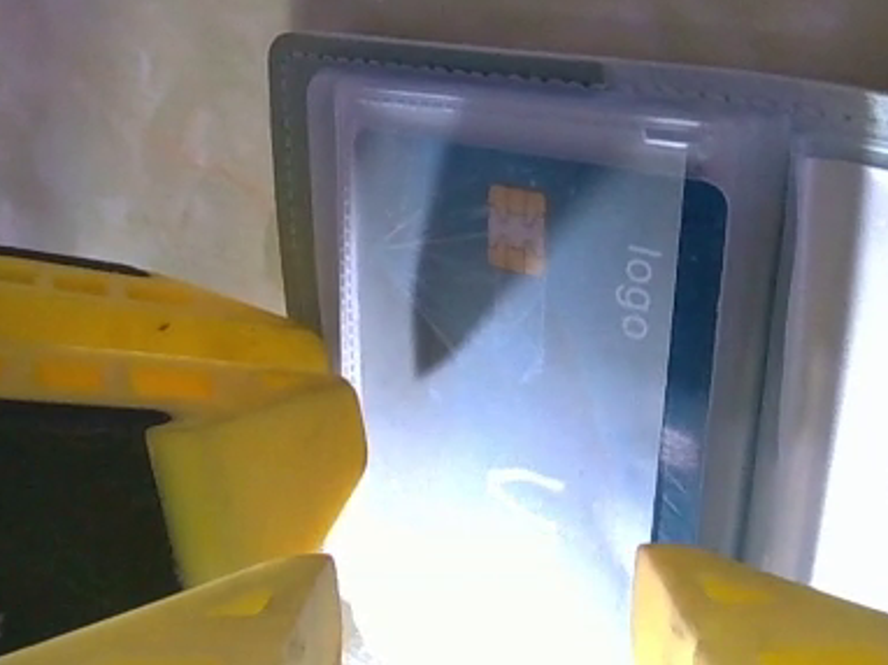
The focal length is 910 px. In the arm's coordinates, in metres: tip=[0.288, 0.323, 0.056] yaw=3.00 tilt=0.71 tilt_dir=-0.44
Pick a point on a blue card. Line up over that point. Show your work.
Blue card: pixel (556, 308)
Where the gripper would land: (635, 475)
Error right in the image ≈ -0.011 m
Error up in the image ≈ 0.021 m
Image right, in the arm's axes = (cos(yaw), sin(yaw)) = (cos(3.00), sin(3.00)) = (-0.990, 0.141)
Image up, in the arm's axes = (-sin(yaw), cos(yaw)) = (-0.141, -0.990)
Move = error right * image right + error up * image up = -0.011 * (-0.990, 0.141) + 0.021 * (-0.141, -0.990) = (0.008, -0.022) m
Target = tip + move = (0.288, 0.323) + (0.008, -0.022) = (0.296, 0.301) m
Length of the move = sqrt(0.008^2 + (-0.022)^2) = 0.023 m
Already lined up (within 0.02 m)? 0.023 >= 0.02, so no
